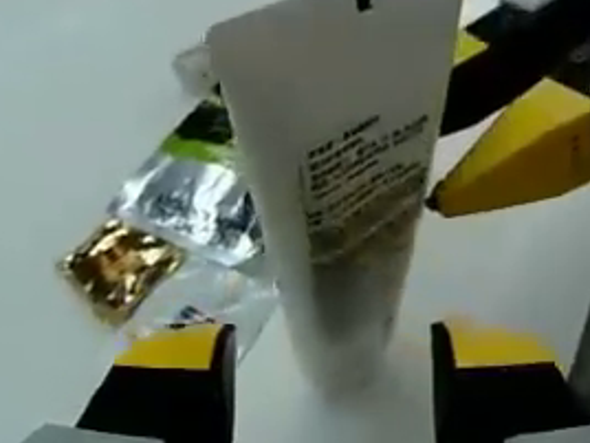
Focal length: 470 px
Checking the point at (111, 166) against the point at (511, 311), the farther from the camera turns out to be the point at (111, 166).
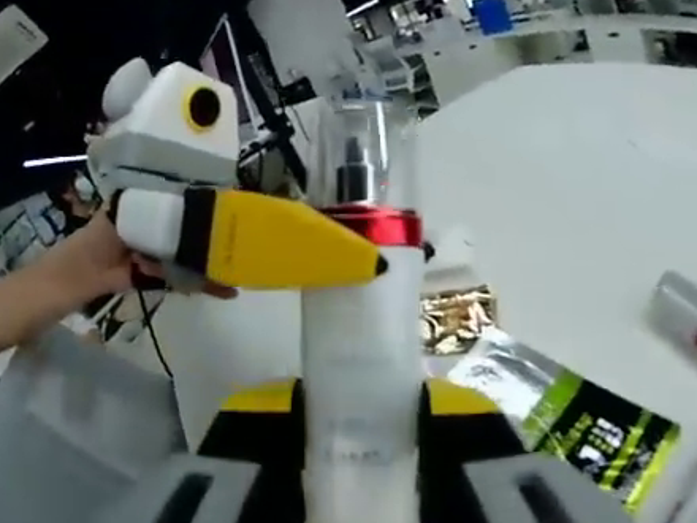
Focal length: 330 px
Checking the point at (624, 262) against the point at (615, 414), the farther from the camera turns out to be the point at (624, 262).
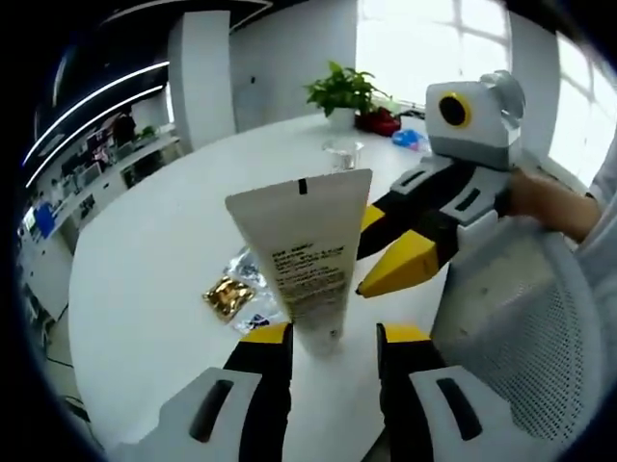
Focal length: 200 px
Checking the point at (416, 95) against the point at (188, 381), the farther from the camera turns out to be the point at (416, 95).
